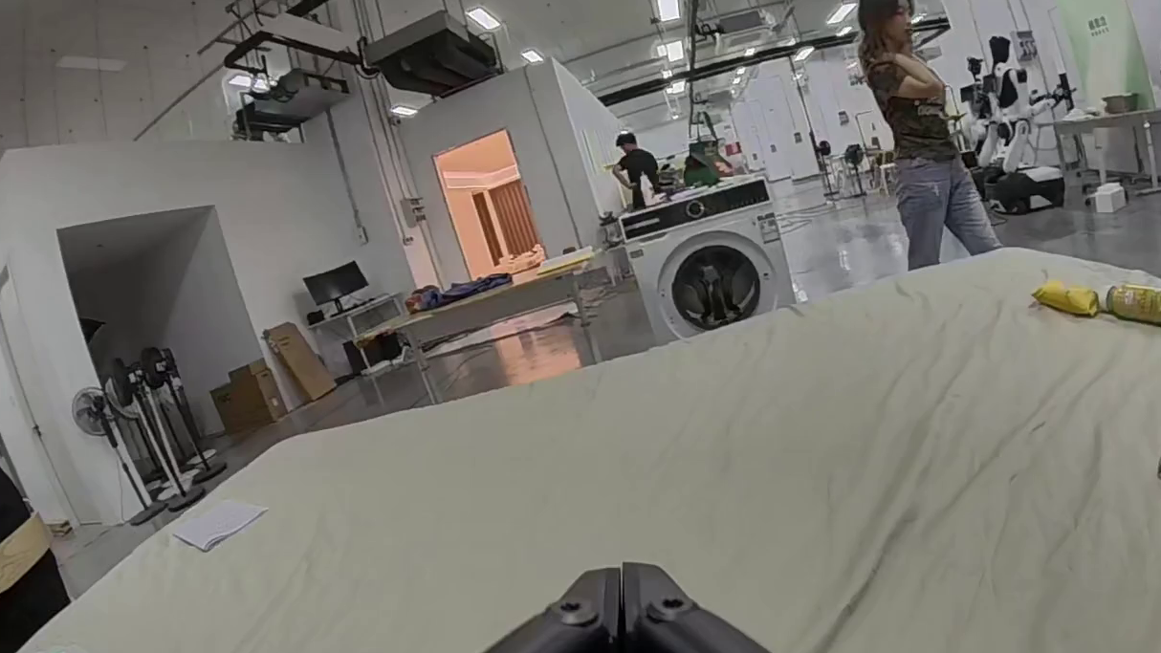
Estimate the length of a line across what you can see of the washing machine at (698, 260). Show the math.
Real size ≈ 58.6 cm
Opposite edges: (636, 277), (780, 238)
Apparent size = √((780 − 636)² + (277 − 238)²) = 149 px
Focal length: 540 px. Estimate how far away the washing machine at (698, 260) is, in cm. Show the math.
Distance = focal length × real size / apparent size = 540 × 58.6 / 149 = 212.4 cm
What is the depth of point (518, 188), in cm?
731.2
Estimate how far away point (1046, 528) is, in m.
0.331
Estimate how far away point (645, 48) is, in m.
8.163
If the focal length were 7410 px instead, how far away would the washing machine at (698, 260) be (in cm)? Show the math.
Distance = focal length × real size / apparent size = 7410 × 58.6 / 149 = 2914.3 cm
